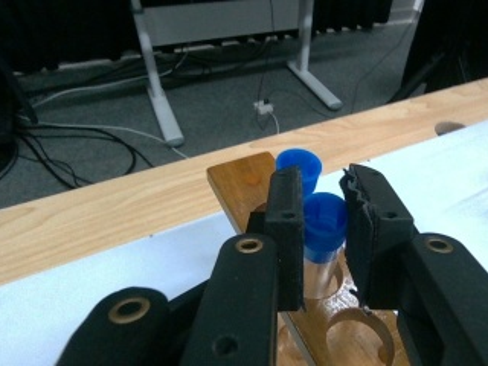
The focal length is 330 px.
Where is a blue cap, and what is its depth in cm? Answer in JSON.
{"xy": [325, 208], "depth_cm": 9.1}
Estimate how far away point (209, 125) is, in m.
1.415
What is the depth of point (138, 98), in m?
1.546
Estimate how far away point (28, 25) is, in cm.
151.9
